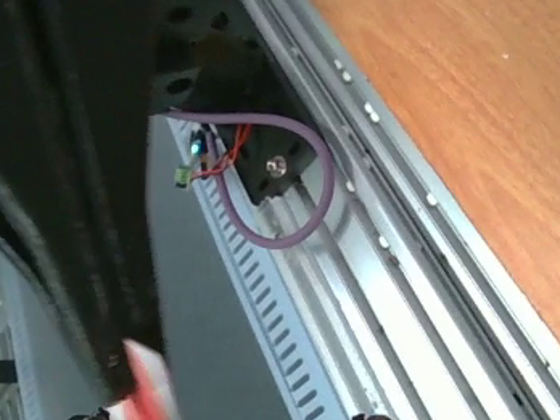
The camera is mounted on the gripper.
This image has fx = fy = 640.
Measure how far the spot at pixel [549, 412] and the spot at pixel [107, 57] are from each other. [centimetres] No need to be exact. Use a full sentence. Measured in 3D, the distance from the spot at pixel [549, 412] to the spot at pixel [107, 57] is 27 cm.
From where this photo was taken, how far away is the spot at pixel [171, 240]? [centimetres] No need to be exact. Use a full sentence. As far as I can tell, the spot at pixel [171, 240] is 53 cm from the camera.
Need depth of the spot at pixel [549, 412] from the camera. [centimetres] No need to be exact. Use a full sentence. Seen from the camera, the spot at pixel [549, 412] lies at a depth of 30 cm.
distance camera the spot at pixel [388, 26]
[centimetres] No need to be exact. Use a full sentence. The picture puts the spot at pixel [388, 26] at a depth of 39 cm.
Okay, how far behind the spot at pixel [107, 57] does the spot at pixel [395, 369] sit? [centimetres] No need to be exact. Use a full sentence. The front-to-back separation from the spot at pixel [107, 57] back to the spot at pixel [395, 369] is 24 cm.
How far is the spot at pixel [171, 240] from the spot at pixel [399, 288]? [centimetres] No need to be exact. Use a full sentence. Measured in 3D, the distance from the spot at pixel [171, 240] to the spot at pixel [399, 288] is 23 cm.
how far away is the spot at pixel [37, 411] from the camera in this shot
[centimetres] No need to be exact. Use a full sentence. In camera coordinates, the spot at pixel [37, 411] has a depth of 66 cm.
Check: the spot at pixel [399, 288] nearer than 24 cm to camera? Write 1 for yes and 0 for no. 0
